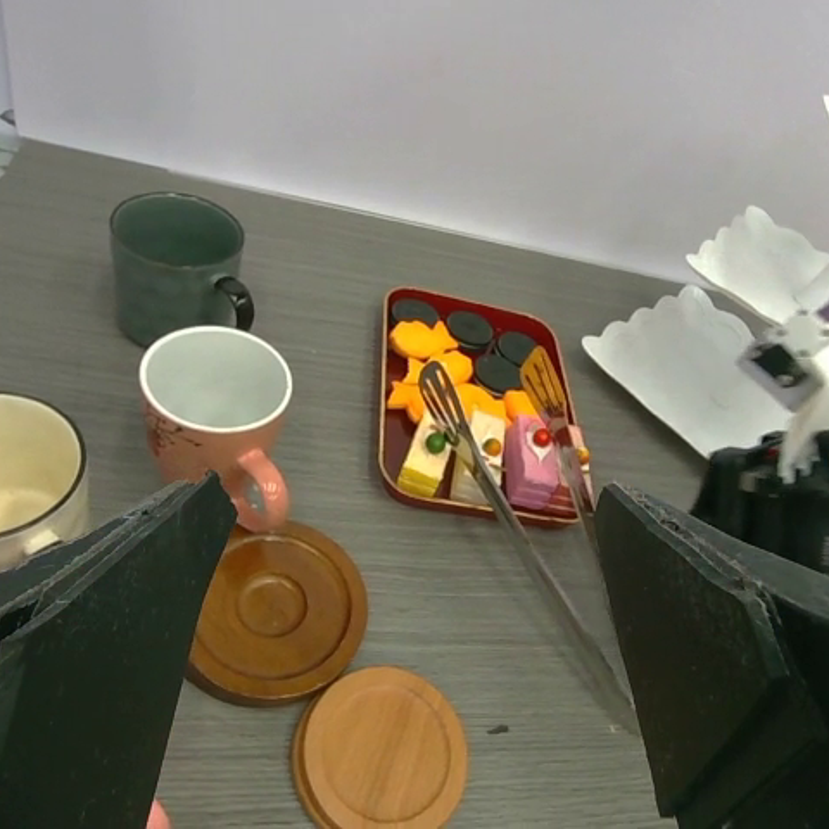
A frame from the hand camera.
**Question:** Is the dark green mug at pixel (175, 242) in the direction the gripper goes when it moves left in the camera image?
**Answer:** Yes

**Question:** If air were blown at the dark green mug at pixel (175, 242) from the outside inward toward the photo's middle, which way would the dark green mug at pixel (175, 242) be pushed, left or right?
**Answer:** Right

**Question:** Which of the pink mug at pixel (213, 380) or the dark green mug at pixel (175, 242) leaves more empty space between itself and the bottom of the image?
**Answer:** The dark green mug

